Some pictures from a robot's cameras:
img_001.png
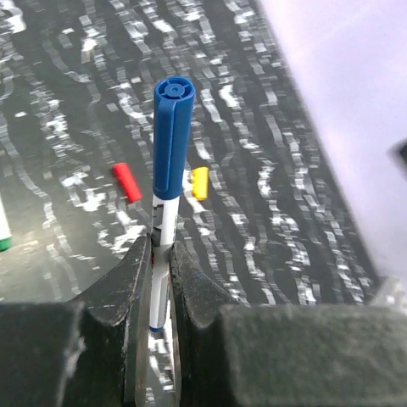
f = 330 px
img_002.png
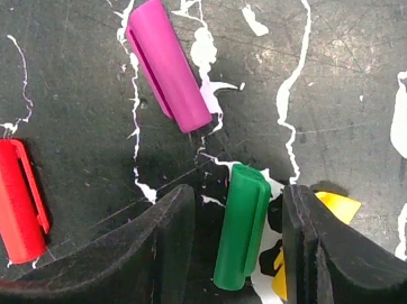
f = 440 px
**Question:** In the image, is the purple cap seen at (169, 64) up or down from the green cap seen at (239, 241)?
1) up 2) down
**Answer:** 1

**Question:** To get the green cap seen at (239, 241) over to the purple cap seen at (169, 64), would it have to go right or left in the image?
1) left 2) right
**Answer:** 1

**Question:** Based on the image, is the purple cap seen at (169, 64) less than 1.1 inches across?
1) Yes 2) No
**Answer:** 1

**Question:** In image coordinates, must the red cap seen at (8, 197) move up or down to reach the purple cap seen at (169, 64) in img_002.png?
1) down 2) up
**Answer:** 2

